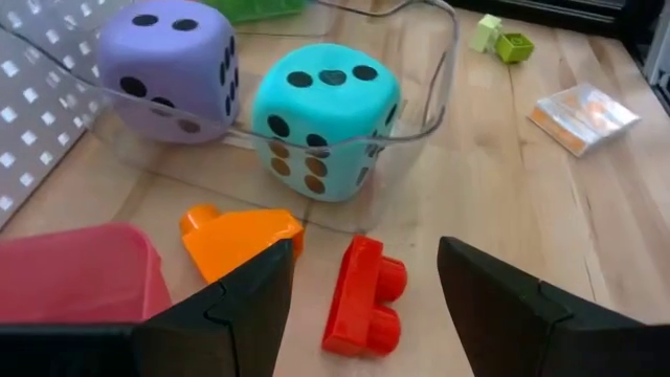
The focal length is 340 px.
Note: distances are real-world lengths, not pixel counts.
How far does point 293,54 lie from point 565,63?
0.384 m

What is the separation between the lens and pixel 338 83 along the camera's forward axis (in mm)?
212

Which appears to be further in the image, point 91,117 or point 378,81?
point 91,117

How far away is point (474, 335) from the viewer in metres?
0.083

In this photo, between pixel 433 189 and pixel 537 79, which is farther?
pixel 537 79

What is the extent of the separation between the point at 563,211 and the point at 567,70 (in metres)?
0.237

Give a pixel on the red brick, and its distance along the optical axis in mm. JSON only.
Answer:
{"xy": [363, 296], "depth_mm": 186}

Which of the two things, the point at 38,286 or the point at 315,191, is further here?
the point at 315,191

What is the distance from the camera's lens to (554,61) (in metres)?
0.427

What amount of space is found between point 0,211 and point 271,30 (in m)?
0.303

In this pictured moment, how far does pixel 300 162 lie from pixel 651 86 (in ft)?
1.545

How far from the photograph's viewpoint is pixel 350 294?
0.186 m

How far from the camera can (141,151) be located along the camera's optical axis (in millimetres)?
271

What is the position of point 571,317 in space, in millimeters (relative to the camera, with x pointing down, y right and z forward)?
(22, 40, 58)

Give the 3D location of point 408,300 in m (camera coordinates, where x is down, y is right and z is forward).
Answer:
(0.070, 0.046, 0.220)

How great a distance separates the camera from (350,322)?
6.98 inches

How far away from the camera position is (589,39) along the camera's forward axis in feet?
1.553

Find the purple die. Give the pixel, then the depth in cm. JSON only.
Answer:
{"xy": [169, 67], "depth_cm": 21.8}

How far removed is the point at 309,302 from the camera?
0.699 ft
